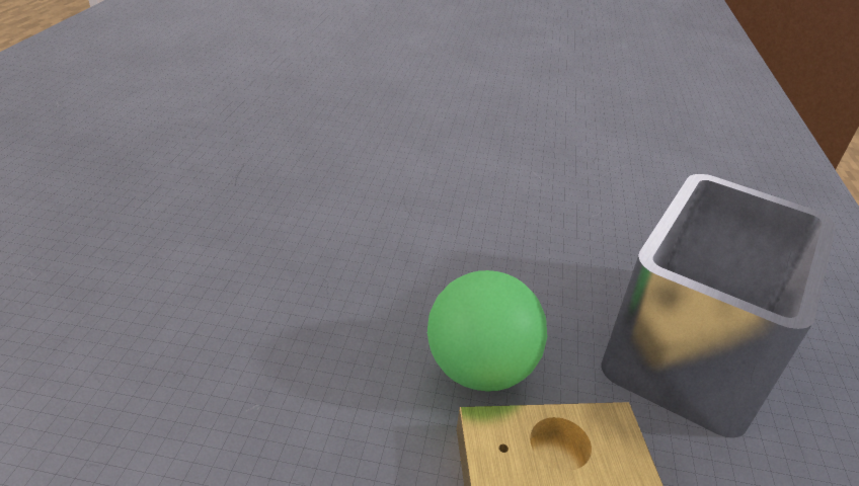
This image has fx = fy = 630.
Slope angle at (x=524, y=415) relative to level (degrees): 0°
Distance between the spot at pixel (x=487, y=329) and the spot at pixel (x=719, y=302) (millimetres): 97 millimeters
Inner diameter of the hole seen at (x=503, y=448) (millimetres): 4 millimeters
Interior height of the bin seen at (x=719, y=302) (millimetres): 66 millimeters
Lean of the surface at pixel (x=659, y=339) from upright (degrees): 0°
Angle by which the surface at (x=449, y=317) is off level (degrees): 51°
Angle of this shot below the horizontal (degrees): 38°
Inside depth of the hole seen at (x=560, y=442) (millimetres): 10 millimeters
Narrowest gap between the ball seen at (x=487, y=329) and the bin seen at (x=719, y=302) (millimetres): 35 millimeters
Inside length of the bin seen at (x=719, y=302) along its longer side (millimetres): 91 millimeters
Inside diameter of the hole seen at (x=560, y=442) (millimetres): 26 millimeters
